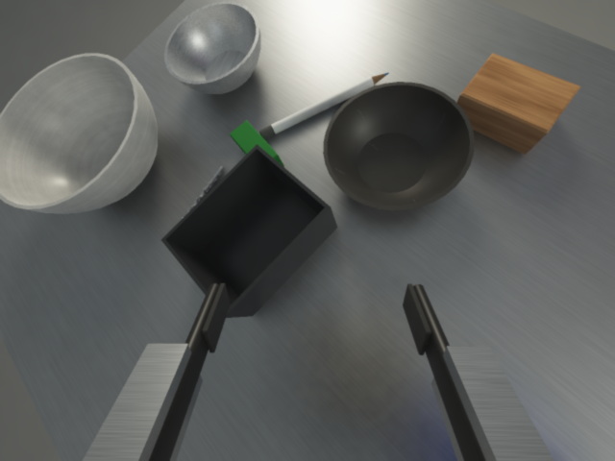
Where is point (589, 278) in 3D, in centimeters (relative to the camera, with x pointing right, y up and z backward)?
(18.8, -3.2, -18.8)

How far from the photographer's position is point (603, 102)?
0.710 ft

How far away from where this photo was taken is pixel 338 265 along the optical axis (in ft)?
0.731

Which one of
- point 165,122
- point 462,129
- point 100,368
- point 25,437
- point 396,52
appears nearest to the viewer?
point 462,129

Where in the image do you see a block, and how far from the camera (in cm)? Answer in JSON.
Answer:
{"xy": [251, 139], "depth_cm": 24.5}

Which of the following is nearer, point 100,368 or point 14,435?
point 100,368

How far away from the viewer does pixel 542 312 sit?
188 mm

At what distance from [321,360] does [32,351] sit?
0.872ft

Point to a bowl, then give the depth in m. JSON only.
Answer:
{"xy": [399, 146], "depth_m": 0.235}

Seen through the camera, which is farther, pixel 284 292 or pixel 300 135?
pixel 300 135

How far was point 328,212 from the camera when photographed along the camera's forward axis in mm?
189

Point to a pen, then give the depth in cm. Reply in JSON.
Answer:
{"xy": [320, 106], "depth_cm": 25.6}

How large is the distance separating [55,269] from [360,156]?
0.311m

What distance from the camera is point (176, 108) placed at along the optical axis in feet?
0.989

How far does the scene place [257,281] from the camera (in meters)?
0.182

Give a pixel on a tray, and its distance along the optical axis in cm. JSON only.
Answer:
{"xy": [251, 232], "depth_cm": 24.2}

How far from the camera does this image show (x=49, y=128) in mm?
282

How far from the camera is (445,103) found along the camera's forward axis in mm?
209

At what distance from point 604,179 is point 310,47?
0.890 ft

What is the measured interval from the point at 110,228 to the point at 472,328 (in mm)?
325

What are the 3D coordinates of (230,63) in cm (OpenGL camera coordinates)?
(-8.2, 17.6, -29.8)
